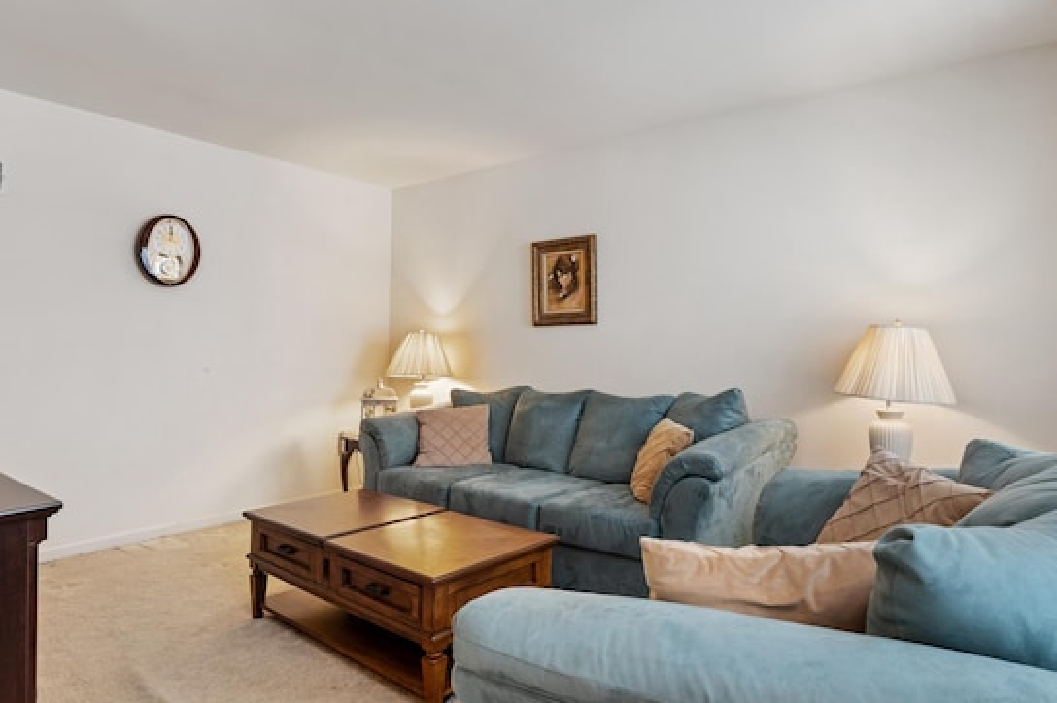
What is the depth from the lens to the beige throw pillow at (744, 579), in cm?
94.4
